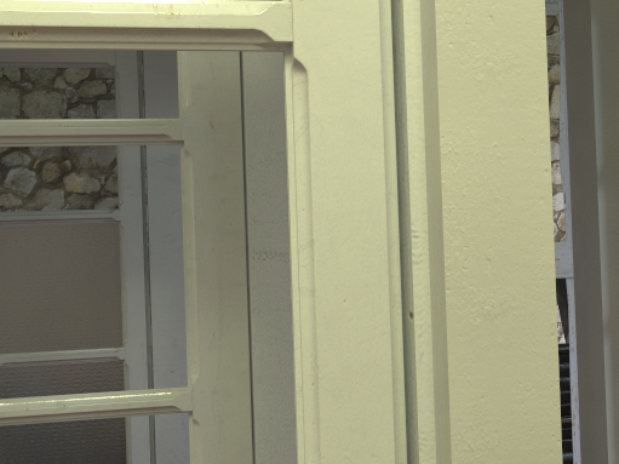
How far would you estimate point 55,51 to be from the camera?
3177 mm

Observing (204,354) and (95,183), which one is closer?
(204,354)

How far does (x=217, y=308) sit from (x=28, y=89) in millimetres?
1668

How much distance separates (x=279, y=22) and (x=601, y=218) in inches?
92.9

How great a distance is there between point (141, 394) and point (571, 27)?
80.0 inches

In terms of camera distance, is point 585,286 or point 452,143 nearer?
point 452,143

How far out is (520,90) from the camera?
91 cm

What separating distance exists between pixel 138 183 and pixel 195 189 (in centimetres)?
152

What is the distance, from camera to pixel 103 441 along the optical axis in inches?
126

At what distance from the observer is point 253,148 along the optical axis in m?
1.76

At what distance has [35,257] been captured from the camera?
3.17m

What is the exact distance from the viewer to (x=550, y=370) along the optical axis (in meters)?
0.91

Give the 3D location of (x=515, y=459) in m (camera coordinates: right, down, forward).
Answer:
(0.17, 0.19, 0.90)

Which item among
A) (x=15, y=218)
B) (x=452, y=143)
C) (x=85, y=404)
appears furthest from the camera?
(x=15, y=218)

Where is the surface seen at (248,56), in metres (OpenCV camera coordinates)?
(-0.10, -0.29, 1.75)

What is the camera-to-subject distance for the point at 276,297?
1759 millimetres

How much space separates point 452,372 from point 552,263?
0.13 metres

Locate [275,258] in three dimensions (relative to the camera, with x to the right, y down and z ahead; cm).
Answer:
(-6, 4, 176)

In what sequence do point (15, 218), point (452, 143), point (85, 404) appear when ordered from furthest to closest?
point (15, 218)
point (85, 404)
point (452, 143)

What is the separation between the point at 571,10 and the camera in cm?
322

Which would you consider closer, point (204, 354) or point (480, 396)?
point (480, 396)

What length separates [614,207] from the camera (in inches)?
122

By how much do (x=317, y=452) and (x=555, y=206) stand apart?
591cm
